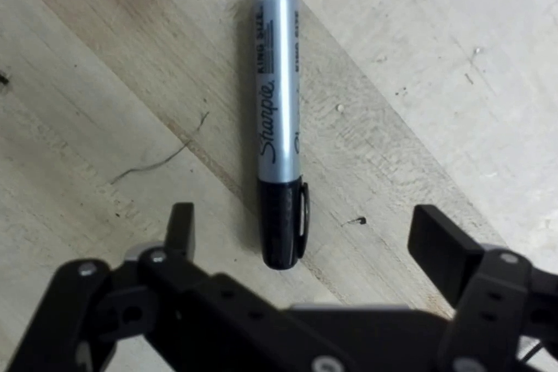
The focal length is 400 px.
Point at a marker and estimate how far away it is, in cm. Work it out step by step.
Position in the image: (283, 189)
Edge pixels: (257, 130), (298, 128)
Span in pixels = sqrt((298 - 257)^2 + (130 - 128)^2) = 41 px
True span ≈ 2.0 cm
Depth = focal length * true span / span in pixels = 400 * 2.0 / 41 = 19.5 cm
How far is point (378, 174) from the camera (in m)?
0.218
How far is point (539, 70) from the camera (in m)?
0.202
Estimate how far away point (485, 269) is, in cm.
11.1
